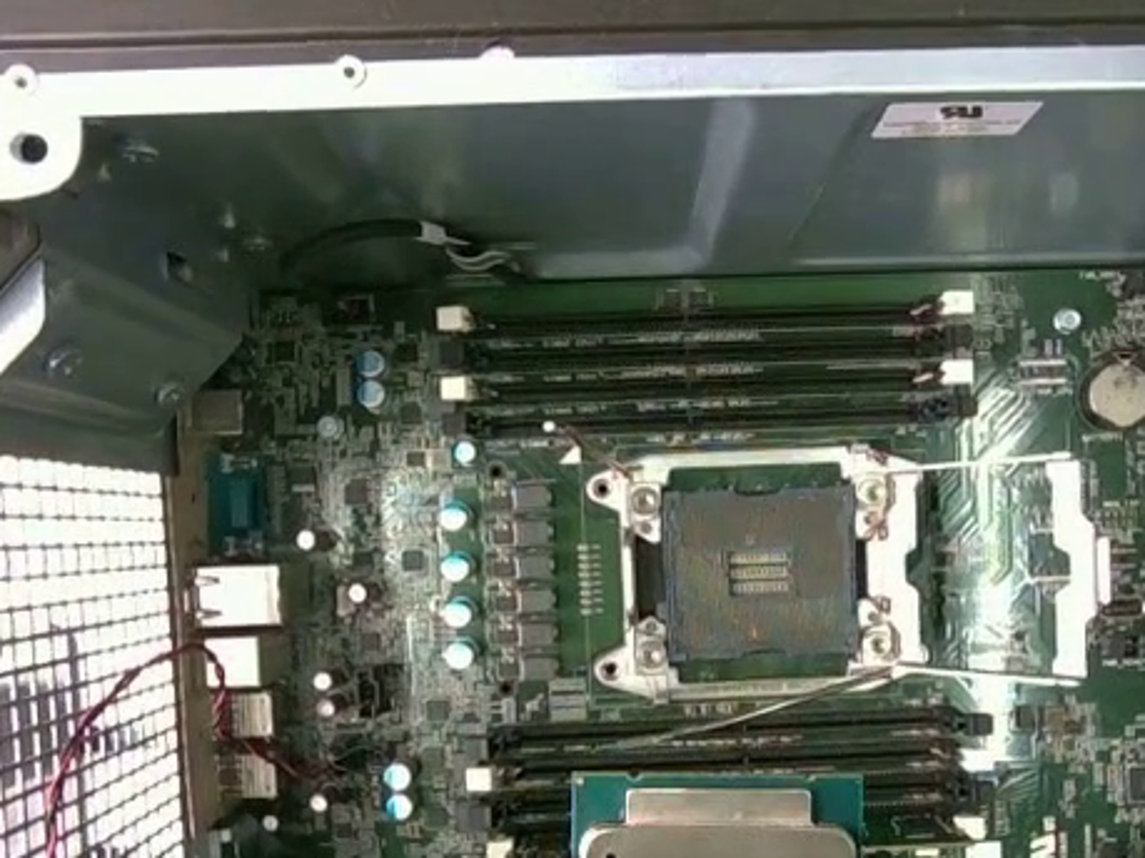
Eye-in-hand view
> What's the distance from my viewpoint to the motherboard? I need it in inches.
11.9
> At what distance from the camera does the open socket appear? I need it in inches.
12.0
> What does the open socket measure across? I need it in inches.
3.4
> Let me check the distance from the open socket at (754, 582) to the motherboard at (367, 520). I need it in inches.
4.7
